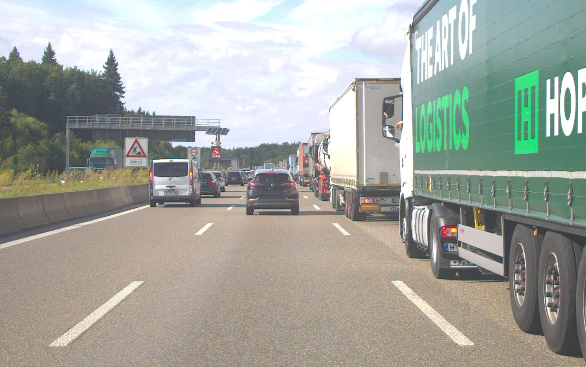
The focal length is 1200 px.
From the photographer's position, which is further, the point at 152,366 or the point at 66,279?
the point at 66,279

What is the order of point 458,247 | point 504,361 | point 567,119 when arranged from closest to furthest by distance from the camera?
point 567,119 → point 504,361 → point 458,247

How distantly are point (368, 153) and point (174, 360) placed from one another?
2290 cm

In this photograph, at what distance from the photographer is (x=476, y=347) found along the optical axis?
34.2 feet

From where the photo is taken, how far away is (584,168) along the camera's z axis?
347 inches

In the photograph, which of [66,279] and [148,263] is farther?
[148,263]

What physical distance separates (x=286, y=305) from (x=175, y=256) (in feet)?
25.5

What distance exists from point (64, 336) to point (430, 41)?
9.15m

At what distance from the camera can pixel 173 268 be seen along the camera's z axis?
18.8m

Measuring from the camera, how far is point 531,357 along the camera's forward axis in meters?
9.91

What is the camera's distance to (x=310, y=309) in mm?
13177

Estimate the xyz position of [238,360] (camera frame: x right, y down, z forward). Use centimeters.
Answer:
(-44, 142, 973)

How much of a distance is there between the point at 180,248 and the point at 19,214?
8451 millimetres

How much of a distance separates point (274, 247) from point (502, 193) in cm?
1195

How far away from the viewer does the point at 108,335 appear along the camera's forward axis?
11.1 m

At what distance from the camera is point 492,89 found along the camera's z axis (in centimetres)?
1249

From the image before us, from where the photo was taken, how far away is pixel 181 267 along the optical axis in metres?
18.8

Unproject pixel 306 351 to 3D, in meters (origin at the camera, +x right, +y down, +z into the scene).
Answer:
(0.12, 1.41, 10.21)

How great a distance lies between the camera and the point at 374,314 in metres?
12.8

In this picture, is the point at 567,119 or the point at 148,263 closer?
the point at 567,119

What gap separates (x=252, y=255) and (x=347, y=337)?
1049 centimetres

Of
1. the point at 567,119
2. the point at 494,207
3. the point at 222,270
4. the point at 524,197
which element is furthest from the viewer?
the point at 222,270

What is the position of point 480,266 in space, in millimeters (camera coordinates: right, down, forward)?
(2525, 1106, 16131)
